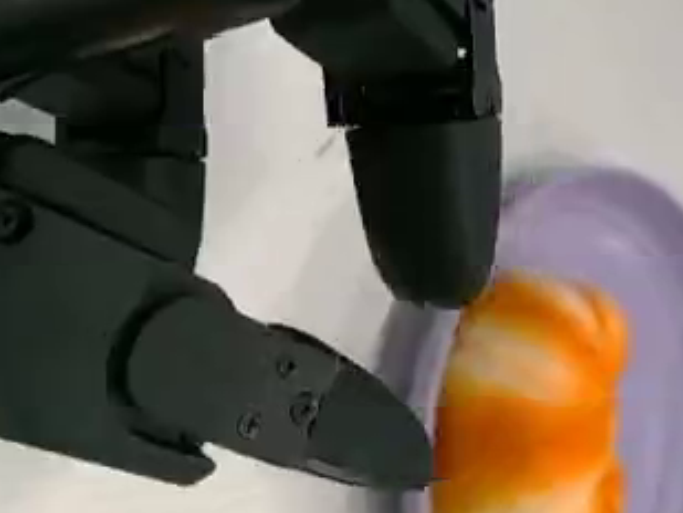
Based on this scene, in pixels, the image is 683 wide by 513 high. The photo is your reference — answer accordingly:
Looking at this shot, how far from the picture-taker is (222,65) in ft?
0.796

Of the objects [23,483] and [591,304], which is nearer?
[23,483]

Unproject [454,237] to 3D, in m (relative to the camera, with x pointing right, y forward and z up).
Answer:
(0.018, 0.136, 0.003)

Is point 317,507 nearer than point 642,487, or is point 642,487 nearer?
point 317,507

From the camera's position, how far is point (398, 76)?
13.2 centimetres

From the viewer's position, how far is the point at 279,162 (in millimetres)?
255

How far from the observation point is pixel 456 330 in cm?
26.5

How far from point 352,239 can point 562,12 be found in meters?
0.143

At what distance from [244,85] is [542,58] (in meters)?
0.137

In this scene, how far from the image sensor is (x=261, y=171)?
0.251 m

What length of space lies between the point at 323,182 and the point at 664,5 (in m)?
0.217

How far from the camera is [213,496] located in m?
0.239

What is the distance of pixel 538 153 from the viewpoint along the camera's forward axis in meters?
0.328

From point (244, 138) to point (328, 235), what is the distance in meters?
0.040

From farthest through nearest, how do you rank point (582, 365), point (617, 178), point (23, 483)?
point (617, 178) > point (582, 365) > point (23, 483)

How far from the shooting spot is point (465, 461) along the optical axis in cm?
25.2

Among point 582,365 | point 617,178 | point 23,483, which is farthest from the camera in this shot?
point 617,178

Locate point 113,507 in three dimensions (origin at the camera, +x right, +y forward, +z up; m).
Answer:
(-0.056, 0.221, -0.062)

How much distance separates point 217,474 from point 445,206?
0.134 meters

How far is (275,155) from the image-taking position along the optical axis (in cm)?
25.4

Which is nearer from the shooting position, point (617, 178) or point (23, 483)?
point (23, 483)

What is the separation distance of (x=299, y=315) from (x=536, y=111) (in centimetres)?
13.3

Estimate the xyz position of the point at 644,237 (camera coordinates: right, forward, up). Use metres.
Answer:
(0.123, 0.350, 0.008)
